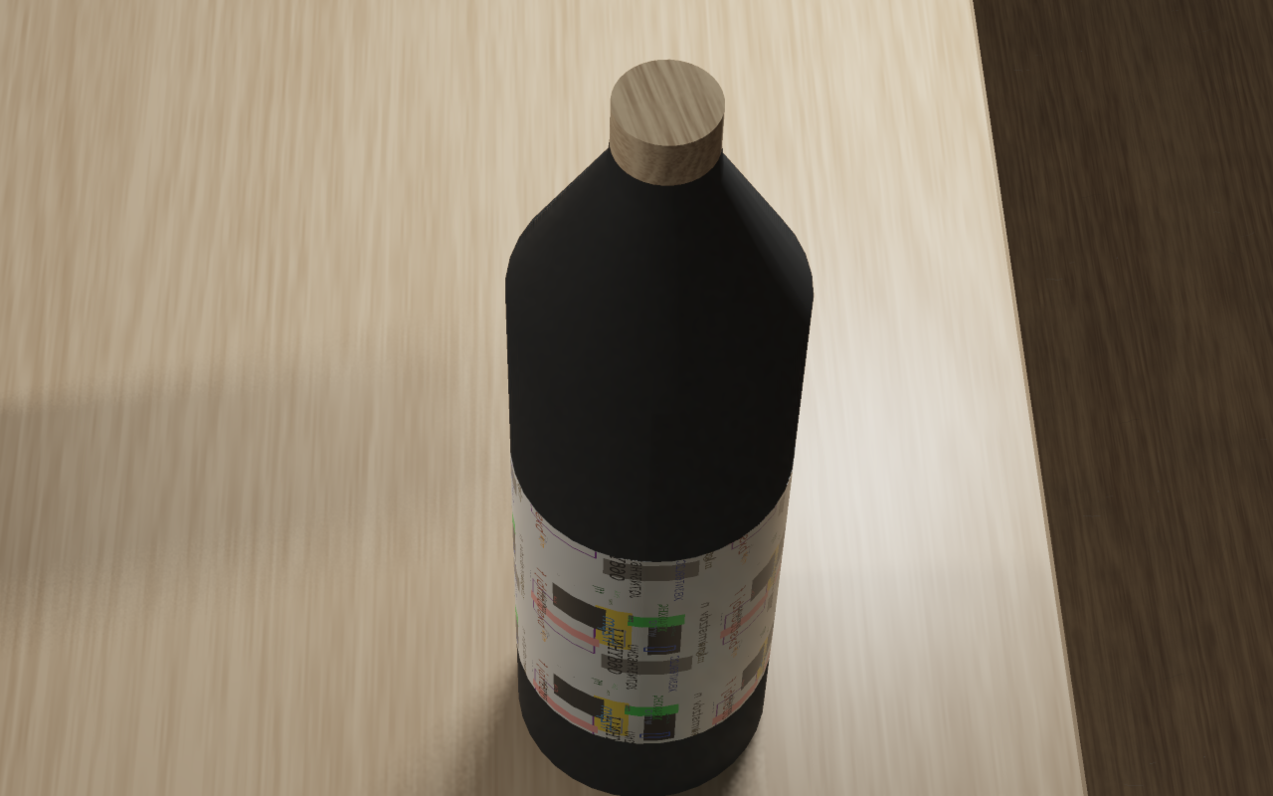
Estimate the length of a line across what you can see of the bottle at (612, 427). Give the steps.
Physical size ~ 8.5 cm
Edge pixels: (509, 427), (797, 427)
Size in pixels = 797 - 509 = 288 px
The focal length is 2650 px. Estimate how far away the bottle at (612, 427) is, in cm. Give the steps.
Depth = focal length * physical size / size in pixels = 2650 * 8.5 / 288 = 78.2 cm
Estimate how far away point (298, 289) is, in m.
1.043
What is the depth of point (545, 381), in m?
0.739
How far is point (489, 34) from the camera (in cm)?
112.3
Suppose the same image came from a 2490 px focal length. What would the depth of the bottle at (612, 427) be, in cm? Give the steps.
Depth = focal length * physical size / size in pixels = 2490 * 8.5 / 288 = 73.5 cm
